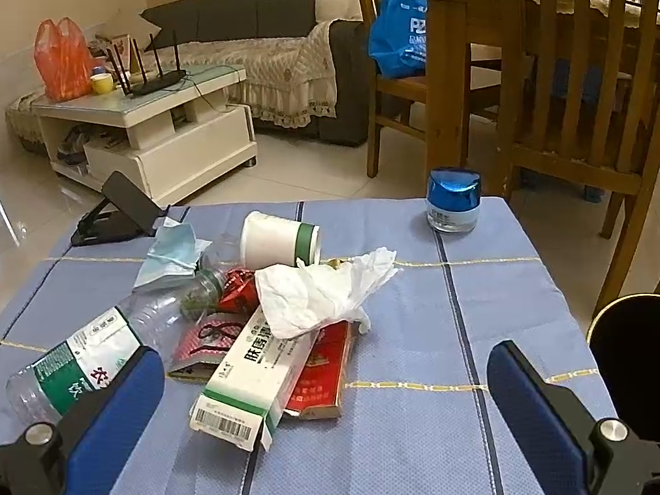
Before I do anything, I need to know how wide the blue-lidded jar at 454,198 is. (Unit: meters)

Around 0.066 meters

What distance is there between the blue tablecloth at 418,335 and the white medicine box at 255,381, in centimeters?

Around 15.6 centimeters

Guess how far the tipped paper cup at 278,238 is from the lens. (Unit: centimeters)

Around 38.7 centimeters

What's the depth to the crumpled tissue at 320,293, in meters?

Around 0.296 meters

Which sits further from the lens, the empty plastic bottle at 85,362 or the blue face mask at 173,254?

The blue face mask

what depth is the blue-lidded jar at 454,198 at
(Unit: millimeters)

Around 446 millimeters

